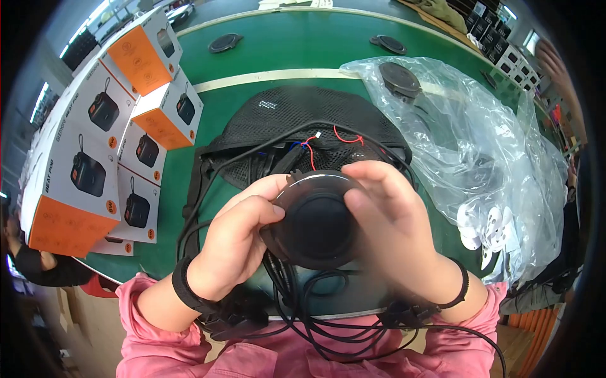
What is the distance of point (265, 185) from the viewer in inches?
6.31

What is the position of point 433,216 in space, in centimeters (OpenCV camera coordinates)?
(21.3, 3.7, 24.5)

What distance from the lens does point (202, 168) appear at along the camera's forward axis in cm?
26.7

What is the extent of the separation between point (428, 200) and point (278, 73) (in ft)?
1.17

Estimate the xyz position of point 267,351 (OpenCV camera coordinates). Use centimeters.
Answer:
(-3.5, 19.7, 17.8)

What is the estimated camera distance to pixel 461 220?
23.3cm

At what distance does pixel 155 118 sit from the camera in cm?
20.6

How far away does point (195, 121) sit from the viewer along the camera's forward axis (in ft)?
0.97

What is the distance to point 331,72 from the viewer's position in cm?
33.0

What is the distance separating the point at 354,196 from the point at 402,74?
32.8cm

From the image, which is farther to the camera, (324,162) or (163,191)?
(163,191)

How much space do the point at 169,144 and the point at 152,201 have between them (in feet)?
0.33

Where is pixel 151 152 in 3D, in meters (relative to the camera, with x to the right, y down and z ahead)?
(-0.236, -0.066, 0.249)

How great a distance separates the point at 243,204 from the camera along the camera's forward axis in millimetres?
132

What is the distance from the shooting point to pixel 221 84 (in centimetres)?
33.3

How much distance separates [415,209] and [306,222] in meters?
0.09

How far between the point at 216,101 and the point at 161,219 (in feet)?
0.79

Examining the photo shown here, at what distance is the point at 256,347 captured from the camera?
178 millimetres

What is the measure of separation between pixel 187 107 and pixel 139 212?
18.5cm
